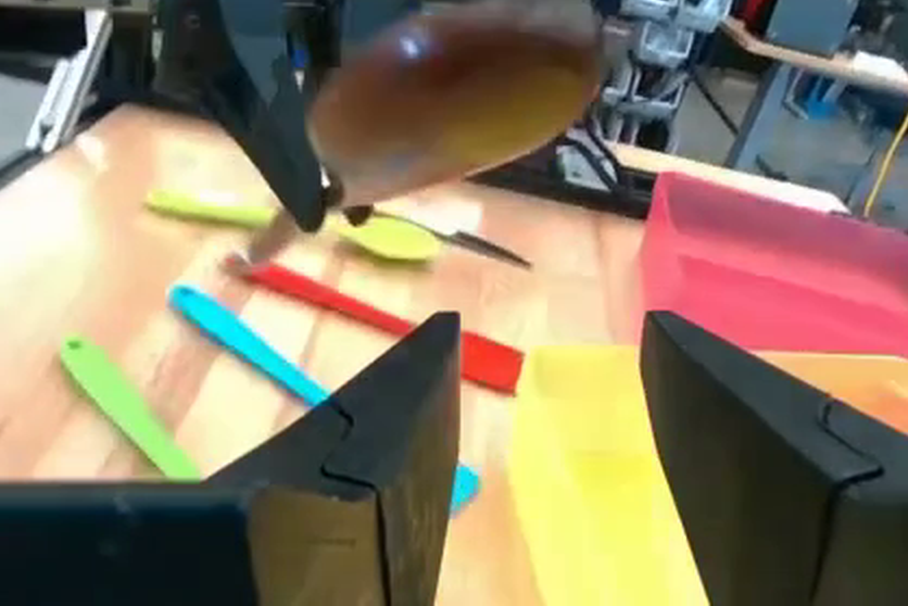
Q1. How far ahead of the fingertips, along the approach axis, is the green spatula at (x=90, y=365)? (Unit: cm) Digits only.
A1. 20.0

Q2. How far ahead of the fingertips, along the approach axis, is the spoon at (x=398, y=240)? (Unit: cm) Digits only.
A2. 36.7

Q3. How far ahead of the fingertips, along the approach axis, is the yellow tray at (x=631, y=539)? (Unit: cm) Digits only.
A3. 16.5

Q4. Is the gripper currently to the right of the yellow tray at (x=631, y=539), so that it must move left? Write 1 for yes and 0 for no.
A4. 0

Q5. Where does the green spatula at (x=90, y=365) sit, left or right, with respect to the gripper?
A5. left

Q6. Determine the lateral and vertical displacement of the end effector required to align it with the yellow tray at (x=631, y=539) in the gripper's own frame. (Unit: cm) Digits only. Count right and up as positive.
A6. [6.1, -20.6]

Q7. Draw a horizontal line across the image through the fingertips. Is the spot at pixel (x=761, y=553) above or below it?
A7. below

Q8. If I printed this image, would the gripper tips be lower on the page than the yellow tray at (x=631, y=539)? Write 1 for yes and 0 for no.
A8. 0

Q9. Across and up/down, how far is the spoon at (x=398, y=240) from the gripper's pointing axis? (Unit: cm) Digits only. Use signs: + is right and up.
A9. [-6.9, -13.4]

